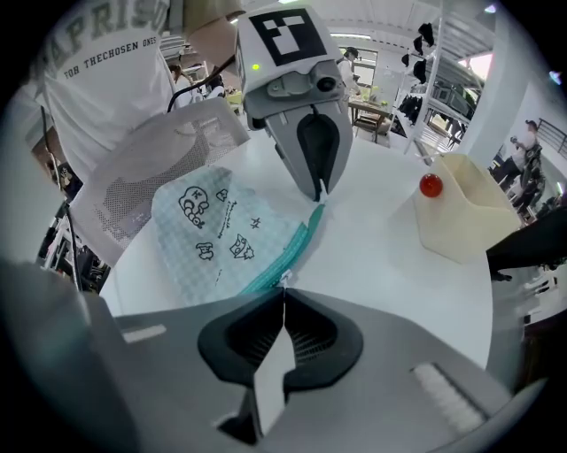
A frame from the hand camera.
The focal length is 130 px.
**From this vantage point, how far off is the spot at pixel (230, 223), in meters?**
0.148 m

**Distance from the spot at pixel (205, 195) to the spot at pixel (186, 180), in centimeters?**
3.0 cm

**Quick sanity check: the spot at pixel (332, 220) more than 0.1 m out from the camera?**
Yep

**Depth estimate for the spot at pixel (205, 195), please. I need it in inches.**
5.6 in

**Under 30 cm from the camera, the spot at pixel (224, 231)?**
Yep

